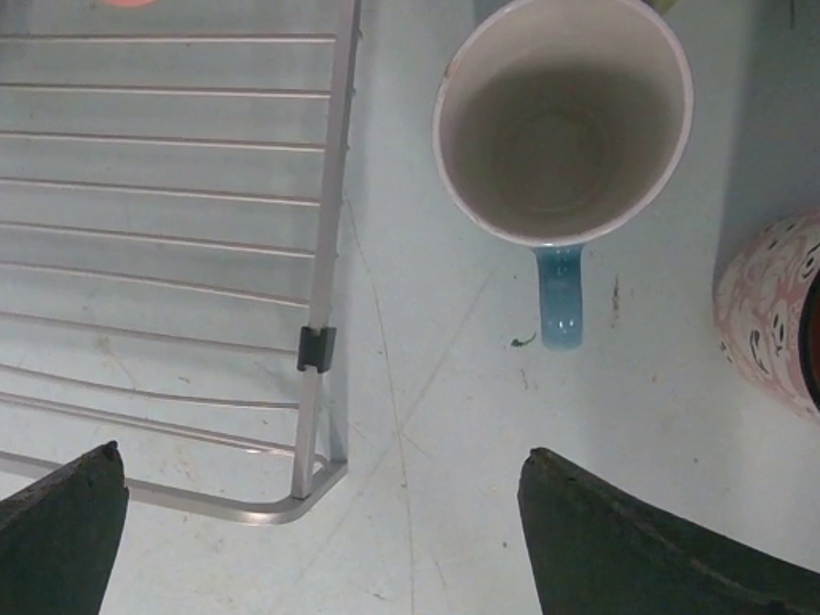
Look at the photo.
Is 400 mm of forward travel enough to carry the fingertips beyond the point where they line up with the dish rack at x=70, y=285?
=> Yep
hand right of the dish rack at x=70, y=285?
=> Yep
